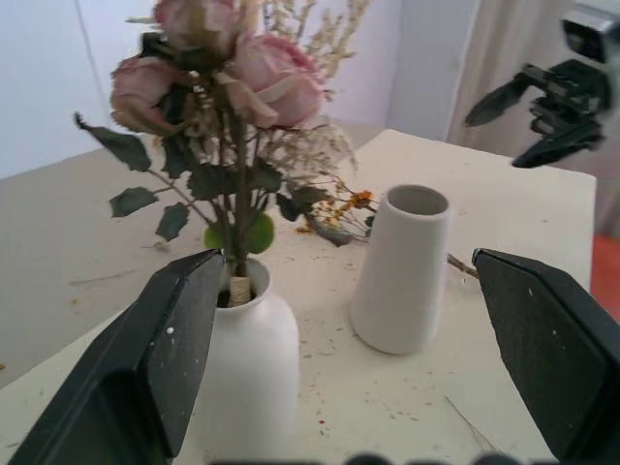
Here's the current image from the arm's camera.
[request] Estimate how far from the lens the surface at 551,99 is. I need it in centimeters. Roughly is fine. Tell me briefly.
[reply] It's about 36 cm away.
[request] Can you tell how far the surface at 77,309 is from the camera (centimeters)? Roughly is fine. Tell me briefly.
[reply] Looks like 38 cm.
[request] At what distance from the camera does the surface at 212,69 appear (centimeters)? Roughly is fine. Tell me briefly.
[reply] Looks like 16 cm.
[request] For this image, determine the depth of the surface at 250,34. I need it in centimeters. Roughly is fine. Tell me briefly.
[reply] That's 15 cm.
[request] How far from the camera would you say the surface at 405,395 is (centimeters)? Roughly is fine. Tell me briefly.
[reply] 31 cm from the camera.
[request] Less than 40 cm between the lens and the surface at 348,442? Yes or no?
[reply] yes
